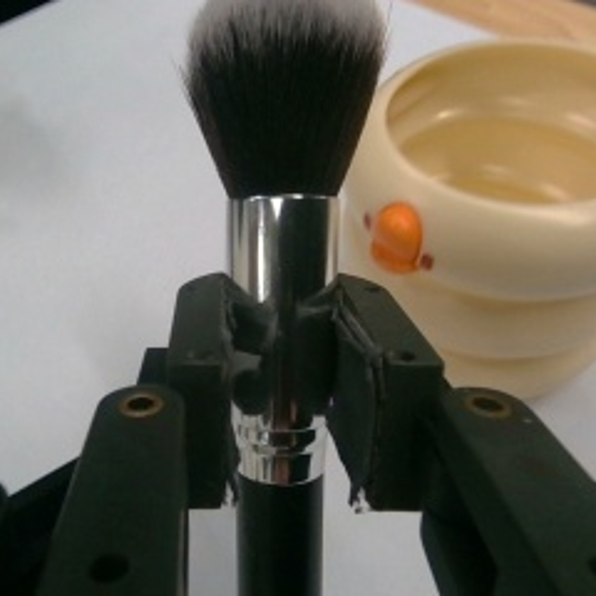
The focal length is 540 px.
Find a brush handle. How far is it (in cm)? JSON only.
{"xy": [276, 510], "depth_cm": 9.2}
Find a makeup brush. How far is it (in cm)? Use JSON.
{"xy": [284, 55], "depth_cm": 8.4}
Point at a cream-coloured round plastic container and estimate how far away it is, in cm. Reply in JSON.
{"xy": [532, 170], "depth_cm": 20.6}
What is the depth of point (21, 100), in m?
0.407
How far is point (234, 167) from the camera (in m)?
0.092
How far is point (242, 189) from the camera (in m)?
0.093
